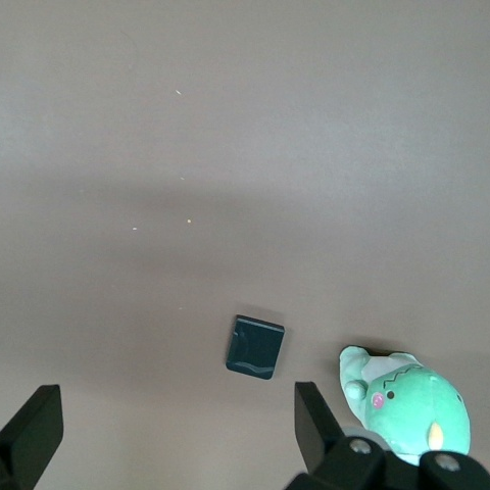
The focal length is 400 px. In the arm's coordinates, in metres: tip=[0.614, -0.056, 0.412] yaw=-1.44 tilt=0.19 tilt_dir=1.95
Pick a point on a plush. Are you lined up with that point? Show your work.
Plush: pixel (400, 398)
Where the gripper would land: (247, 242)
Gap right in the picture ≈ 0.171 m
Gap up in the picture ≈ -0.140 m
Picture right, in the arm's axes = (cos(yaw), sin(yaw)) = (cos(-1.44), sin(-1.44)) = (0.130, -0.991)
Picture up, in the arm's axes = (-sin(yaw), cos(yaw)) = (0.991, 0.130)
Move = gap right × picture right + gap up × picture up = 0.171 × (0.130, -0.991) + (-0.140) × (0.991, 0.130) = (-0.117, -0.188) m
Target = tip + move = (0.614, -0.056) + (-0.117, -0.188) = (0.497, -0.244) m
Length of the move = √((-0.117)² + (-0.188)²) = 0.221 m
Lined up (within 0.02 m)? 0.221 ≥ 0.02, so no
